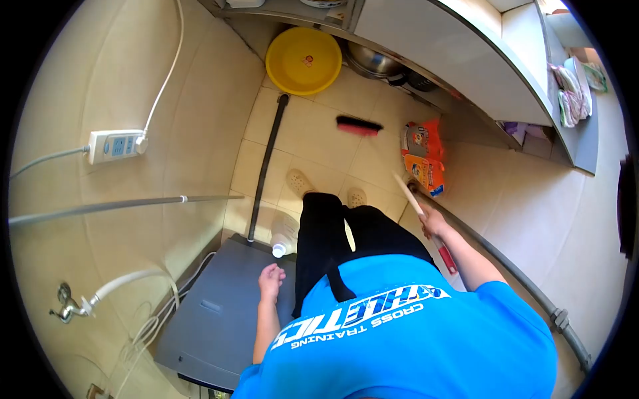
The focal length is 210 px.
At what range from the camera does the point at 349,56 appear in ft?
2.258

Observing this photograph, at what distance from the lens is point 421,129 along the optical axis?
79.4 centimetres

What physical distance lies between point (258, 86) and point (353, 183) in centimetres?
72.9

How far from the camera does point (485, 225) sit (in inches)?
20.61

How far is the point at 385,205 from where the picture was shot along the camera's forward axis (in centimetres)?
110.7

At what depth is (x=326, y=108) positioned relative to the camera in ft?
3.191

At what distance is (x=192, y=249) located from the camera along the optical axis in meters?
0.797

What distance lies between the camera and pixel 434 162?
747mm

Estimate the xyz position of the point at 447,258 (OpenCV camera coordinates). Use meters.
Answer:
(0.305, 0.129, 0.421)

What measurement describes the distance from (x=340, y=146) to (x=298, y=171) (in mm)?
256

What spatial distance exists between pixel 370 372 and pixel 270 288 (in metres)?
0.409

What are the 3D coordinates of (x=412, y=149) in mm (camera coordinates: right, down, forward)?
(441, -280, 908)

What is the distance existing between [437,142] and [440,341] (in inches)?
29.24

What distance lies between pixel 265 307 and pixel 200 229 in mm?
656

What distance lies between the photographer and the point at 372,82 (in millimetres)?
916

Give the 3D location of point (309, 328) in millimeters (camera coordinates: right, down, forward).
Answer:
(-16, 145, 213)

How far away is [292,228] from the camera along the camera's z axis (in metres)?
1.023

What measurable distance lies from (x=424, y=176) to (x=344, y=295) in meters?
0.744
